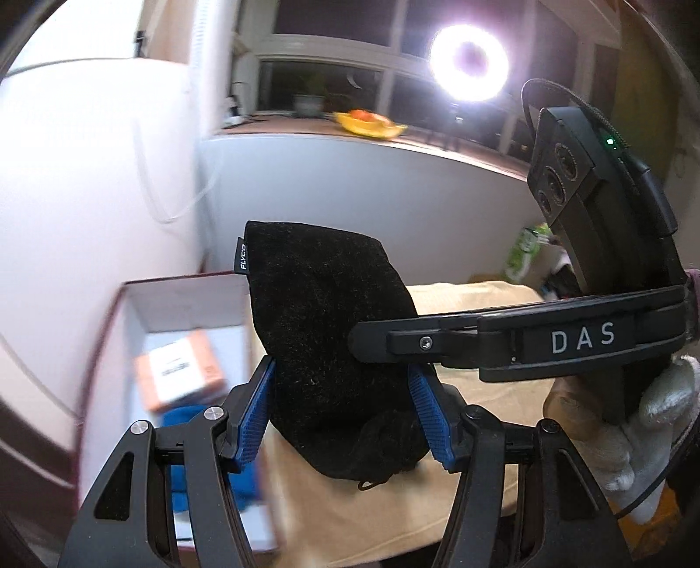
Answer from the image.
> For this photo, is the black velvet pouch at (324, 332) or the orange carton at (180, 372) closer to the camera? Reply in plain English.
Between the orange carton at (180, 372) and the black velvet pouch at (324, 332), the nearer to the camera turns out to be the black velvet pouch.
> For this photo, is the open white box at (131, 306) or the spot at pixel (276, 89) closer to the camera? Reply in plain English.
Between the spot at pixel (276, 89) and the open white box at (131, 306), the nearer to the camera turns out to be the open white box at (131, 306).
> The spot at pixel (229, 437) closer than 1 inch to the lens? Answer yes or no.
no
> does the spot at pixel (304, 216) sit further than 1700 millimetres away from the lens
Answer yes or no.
no
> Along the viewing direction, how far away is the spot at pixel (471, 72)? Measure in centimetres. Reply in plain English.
Measured from the camera, the spot at pixel (471, 72) is 58.4 centimetres away.
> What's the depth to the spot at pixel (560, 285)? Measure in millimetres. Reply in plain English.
Along the camera's viewing axis, the spot at pixel (560, 285) is 918 millimetres out.
